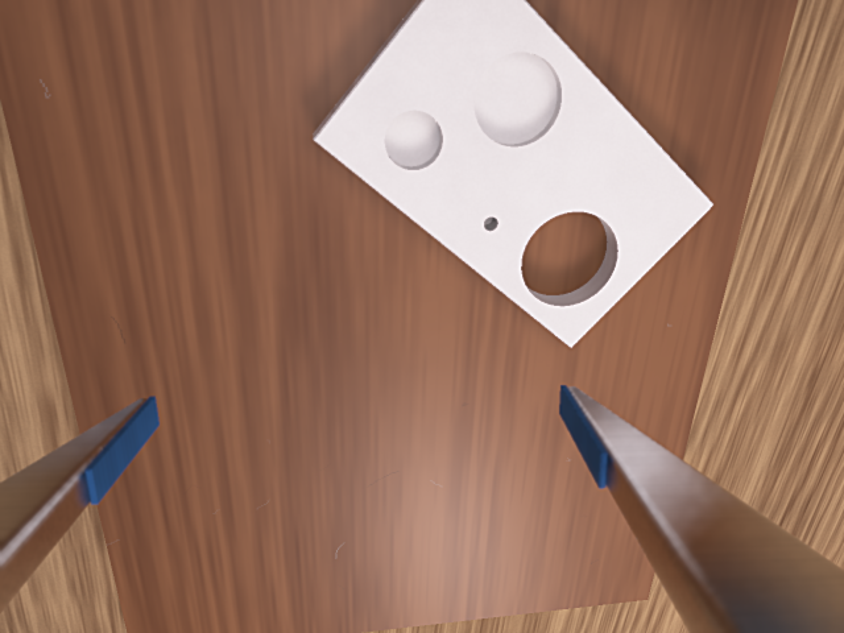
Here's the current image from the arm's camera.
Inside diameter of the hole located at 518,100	0.03 m
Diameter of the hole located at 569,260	0.03 m
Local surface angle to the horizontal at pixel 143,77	0°
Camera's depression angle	63°
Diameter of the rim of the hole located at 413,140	0.02 m
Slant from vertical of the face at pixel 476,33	90°
